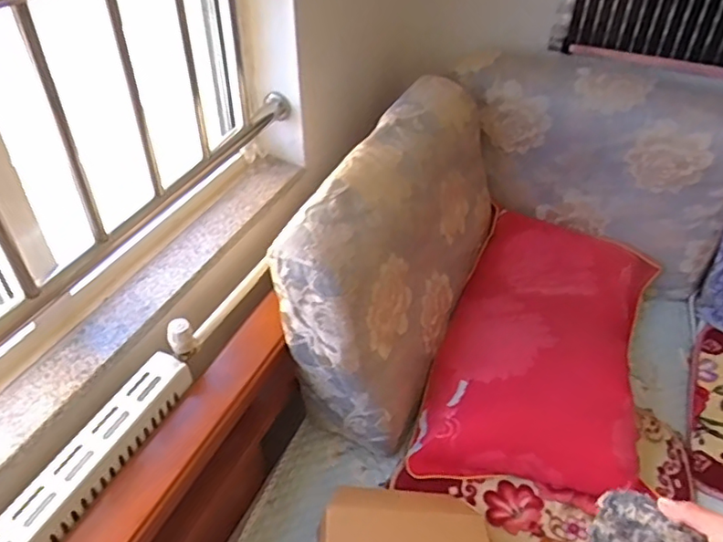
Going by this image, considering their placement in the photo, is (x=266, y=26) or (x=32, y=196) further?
(x=266, y=26)

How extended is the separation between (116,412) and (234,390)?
204 millimetres

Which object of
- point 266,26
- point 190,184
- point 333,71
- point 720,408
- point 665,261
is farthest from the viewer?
point 333,71

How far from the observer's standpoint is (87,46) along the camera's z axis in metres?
0.80

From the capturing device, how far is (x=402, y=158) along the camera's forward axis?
3.593 ft

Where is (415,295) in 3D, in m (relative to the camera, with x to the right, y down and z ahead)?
(0.106, 0.047, 1.132)

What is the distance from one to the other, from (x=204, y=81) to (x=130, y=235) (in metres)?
0.43

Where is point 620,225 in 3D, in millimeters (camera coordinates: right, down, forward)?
(647, -113, 1455)

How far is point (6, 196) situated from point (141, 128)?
0.672 feet

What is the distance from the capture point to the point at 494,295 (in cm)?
131.7

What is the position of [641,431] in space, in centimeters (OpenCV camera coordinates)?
(57.8, 33.1, 120.1)

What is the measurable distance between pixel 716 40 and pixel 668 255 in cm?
57.8

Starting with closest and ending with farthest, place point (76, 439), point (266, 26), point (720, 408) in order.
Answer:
point (76, 439) < point (266, 26) < point (720, 408)

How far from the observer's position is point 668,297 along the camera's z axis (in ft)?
4.94

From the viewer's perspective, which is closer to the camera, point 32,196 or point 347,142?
point 32,196

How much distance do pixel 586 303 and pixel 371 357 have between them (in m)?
0.56

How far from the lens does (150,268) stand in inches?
40.58

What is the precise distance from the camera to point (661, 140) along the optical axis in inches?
52.56

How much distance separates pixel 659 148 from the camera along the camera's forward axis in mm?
1337

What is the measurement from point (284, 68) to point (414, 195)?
38.1cm

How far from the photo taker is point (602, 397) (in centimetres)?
111.2

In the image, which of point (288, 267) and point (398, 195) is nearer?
point (288, 267)

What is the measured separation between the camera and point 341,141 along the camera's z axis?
214.0cm
